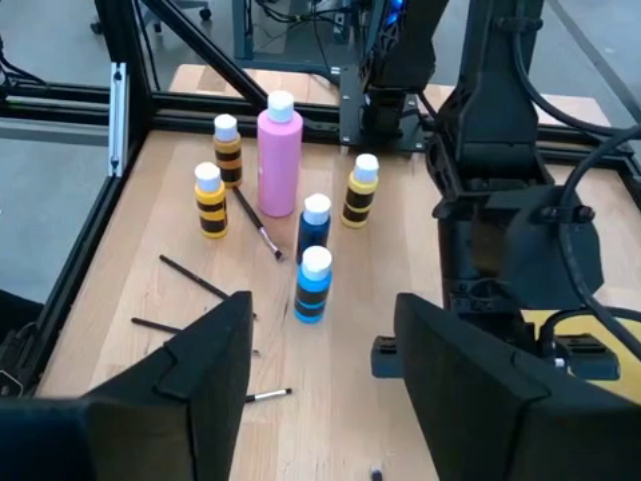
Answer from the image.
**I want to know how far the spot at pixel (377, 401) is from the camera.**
0.429 m

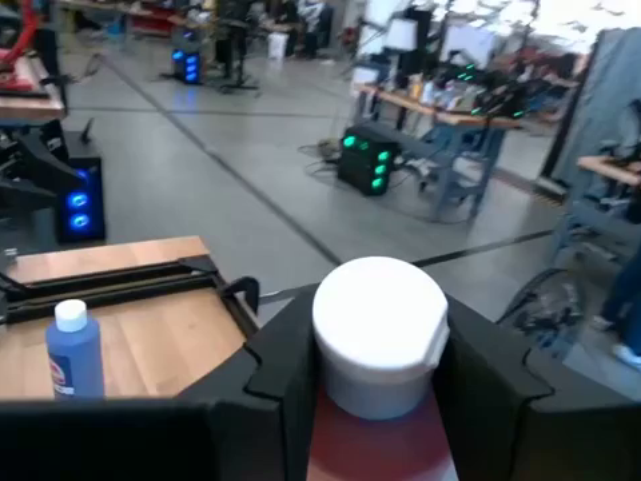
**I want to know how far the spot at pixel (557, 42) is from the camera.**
4.484 m

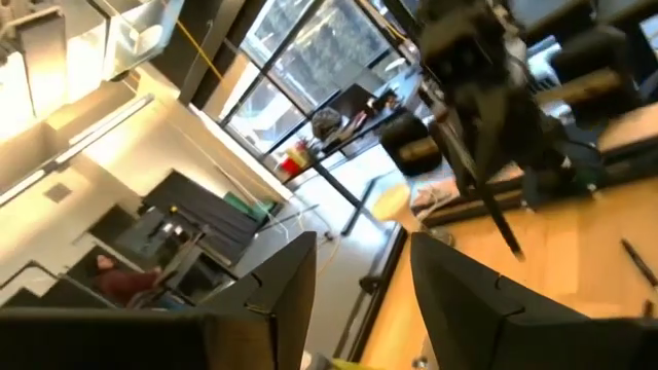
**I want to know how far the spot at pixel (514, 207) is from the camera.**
0.645 m

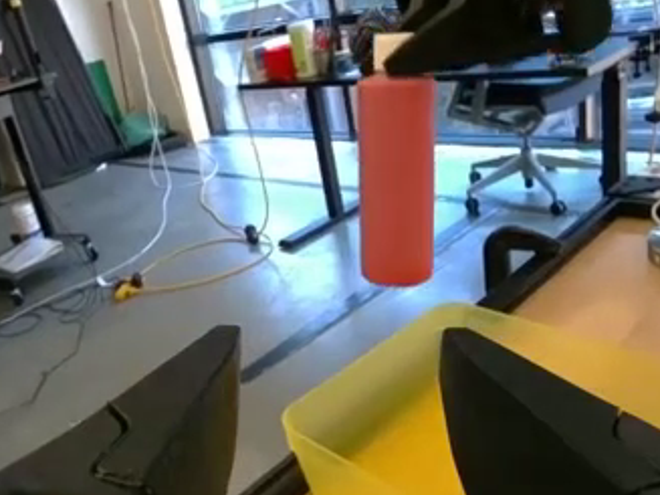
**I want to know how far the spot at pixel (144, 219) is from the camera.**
3.851 m

